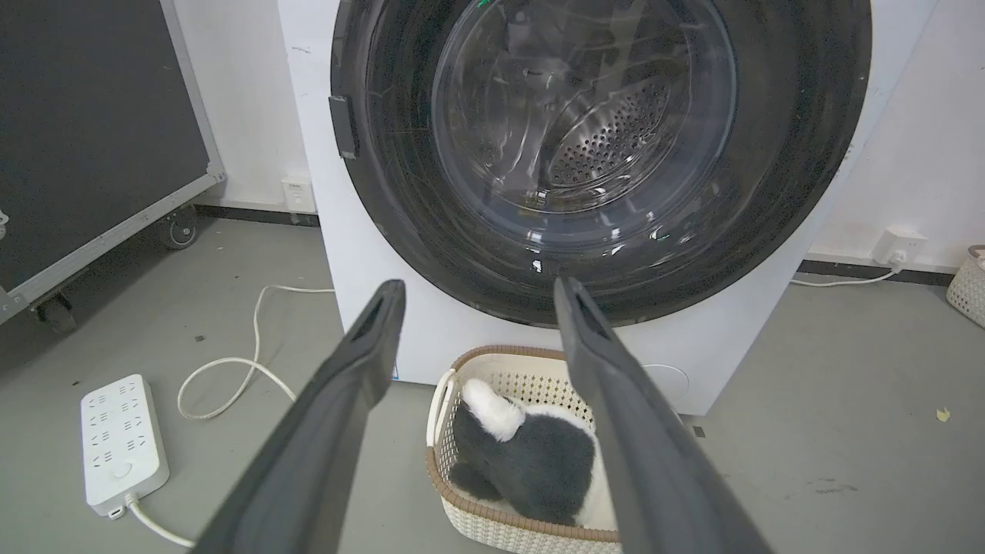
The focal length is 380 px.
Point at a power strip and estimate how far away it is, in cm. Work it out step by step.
Position in the image: (125, 464)
Edges: (83, 456), (160, 438)
Apparent size = √((160 - 83)² + (456 - 438)²) = 79 px
Physical size ≈ 11.1 cm
Distance from the camera = focal length × physical size / apparent size = 380 × 11.1 / 79 = 53.4 cm
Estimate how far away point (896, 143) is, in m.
0.831
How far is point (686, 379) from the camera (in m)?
0.577
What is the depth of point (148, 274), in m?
0.953
